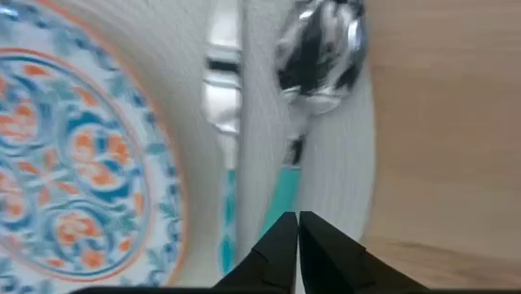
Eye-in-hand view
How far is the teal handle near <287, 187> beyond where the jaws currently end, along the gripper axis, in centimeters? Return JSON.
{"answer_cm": 4.9}
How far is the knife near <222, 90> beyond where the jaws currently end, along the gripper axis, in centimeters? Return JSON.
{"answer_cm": 6.1}
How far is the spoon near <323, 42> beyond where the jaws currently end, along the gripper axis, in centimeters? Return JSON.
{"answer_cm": 4.8}
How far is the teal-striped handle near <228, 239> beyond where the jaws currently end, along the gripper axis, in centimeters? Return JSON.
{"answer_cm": 5.2}
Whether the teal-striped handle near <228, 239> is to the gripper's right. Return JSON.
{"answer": false}
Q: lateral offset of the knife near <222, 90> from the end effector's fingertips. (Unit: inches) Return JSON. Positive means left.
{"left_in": 1.3}
